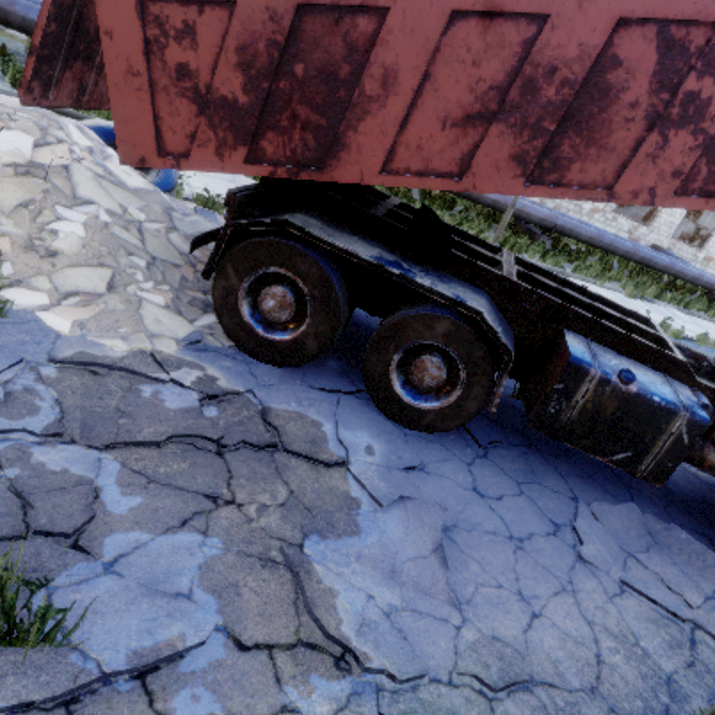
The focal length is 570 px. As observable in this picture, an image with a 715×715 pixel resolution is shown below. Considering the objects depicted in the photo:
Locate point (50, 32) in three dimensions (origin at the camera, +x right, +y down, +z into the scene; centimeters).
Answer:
(-243, -259, 503)

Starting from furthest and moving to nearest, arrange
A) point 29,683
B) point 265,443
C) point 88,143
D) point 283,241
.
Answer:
point 88,143 → point 283,241 → point 265,443 → point 29,683

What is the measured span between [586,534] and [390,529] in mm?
2186

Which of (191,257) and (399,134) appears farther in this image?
(191,257)

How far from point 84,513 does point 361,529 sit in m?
1.78

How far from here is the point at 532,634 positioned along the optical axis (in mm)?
3872

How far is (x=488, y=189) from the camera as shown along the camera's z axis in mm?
4489

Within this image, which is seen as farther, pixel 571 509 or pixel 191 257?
pixel 191 257

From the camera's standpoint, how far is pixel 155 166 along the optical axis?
16.7 feet

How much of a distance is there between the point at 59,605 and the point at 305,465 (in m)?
2.04

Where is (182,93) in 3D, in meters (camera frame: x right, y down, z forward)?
(-1.37, -2.09, 4.85)

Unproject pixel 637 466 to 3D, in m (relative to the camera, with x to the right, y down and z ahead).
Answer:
(2.58, 1.01, 4.95)

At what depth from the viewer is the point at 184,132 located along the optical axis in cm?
496

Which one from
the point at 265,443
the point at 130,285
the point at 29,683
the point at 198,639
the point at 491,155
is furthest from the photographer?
the point at 130,285

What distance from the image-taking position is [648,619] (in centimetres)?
443

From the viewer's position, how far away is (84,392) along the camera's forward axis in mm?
4535

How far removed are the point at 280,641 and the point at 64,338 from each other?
3.23 m

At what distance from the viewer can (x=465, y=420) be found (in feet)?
17.9

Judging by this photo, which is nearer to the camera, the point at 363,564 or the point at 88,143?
the point at 363,564

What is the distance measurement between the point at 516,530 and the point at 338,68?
4058 mm

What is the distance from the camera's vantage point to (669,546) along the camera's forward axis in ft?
18.1

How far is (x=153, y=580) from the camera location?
3300mm

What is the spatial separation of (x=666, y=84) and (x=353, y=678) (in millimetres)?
4453
